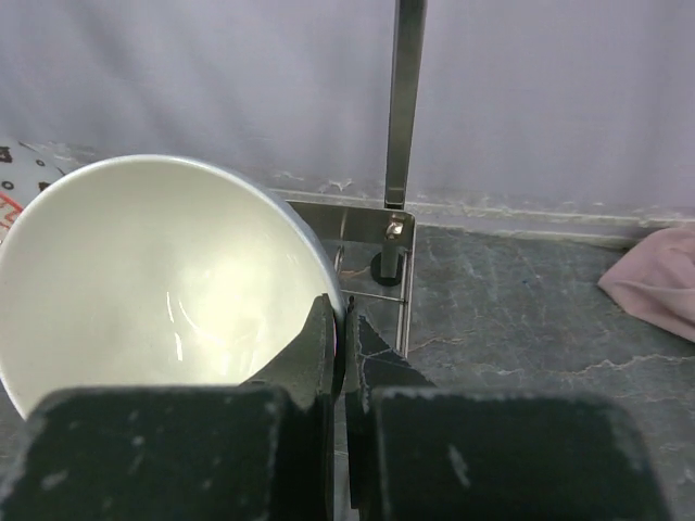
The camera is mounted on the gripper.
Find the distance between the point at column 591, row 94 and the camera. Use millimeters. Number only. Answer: 206
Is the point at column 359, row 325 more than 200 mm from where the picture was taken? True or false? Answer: False.
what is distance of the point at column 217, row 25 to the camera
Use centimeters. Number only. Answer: 20.3
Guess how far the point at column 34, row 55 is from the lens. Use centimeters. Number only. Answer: 23.4
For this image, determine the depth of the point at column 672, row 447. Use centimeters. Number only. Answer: 21.9
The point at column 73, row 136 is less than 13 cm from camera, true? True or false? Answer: False.
